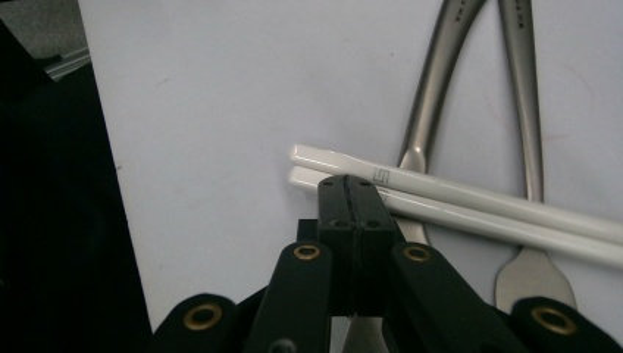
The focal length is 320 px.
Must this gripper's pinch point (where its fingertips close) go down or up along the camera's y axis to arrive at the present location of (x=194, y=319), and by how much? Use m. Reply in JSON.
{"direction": "down", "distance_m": 0.018}

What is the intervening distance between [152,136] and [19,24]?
4.923 feet

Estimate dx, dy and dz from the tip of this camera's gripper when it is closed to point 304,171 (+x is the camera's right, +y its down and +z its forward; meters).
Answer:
(-0.011, -0.008, 0.006)

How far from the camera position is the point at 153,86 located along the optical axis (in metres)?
0.15

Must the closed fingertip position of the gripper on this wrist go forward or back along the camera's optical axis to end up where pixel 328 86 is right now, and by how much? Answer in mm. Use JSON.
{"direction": "forward", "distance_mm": 27}

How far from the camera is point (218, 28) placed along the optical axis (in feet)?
0.53

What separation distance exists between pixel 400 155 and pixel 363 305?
0.07 m

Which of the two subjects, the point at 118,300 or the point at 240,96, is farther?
the point at 118,300

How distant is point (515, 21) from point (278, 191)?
0.12m

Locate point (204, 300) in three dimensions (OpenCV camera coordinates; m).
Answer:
(-0.020, 0.023, 0.059)

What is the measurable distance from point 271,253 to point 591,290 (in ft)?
0.34

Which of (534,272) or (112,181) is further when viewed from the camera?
(112,181)

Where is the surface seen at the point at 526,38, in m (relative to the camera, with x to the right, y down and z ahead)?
(0.089, -0.056, 0.130)

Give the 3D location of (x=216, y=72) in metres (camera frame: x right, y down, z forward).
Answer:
(-0.045, -0.049, 0.151)

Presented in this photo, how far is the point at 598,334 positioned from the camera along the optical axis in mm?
50

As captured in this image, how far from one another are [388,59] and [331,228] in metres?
0.10

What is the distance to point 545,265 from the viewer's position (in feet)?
0.33

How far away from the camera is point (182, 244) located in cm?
12.0

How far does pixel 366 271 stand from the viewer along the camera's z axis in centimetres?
7.3

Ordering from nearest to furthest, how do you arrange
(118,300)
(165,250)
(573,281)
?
(573,281) < (165,250) < (118,300)

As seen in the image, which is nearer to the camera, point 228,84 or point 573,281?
point 573,281

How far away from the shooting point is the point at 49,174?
0.675 feet

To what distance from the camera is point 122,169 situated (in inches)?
5.38

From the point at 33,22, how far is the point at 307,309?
1585mm

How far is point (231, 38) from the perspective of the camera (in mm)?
159

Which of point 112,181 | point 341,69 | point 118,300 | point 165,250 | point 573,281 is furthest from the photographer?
point 112,181

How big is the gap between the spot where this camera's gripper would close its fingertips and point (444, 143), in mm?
47
